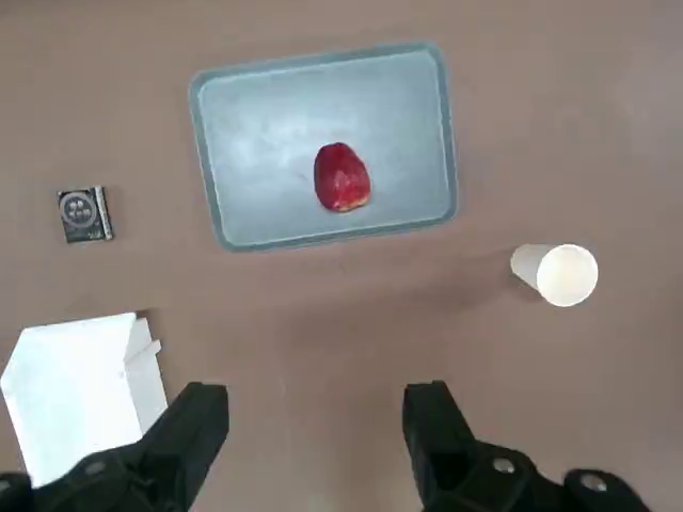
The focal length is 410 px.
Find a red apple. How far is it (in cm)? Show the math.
Pixel: (342, 179)
Edges: (329, 144), (351, 210)
Span in pixels = √((351 - 329)² + (210 - 144)²) = 70 px
Real span ≈ 8.8 cm
Distance from the camera = focal length × real span / span in pixels = 410 × 8.8 / 70 = 51.5 cm
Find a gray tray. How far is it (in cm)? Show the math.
Pixel: (268, 116)
Edges: (201, 165), (453, 130)
Span in pixels = √((453 - 201)² + (165 - 130)²) = 254 px
Real span ≈ 35.4 cm
Distance from the camera = focal length × real span / span in pixels = 410 × 35.4 / 254 = 57.1 cm
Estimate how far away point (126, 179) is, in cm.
57.6
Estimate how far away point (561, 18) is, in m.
0.56
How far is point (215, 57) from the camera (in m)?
0.55
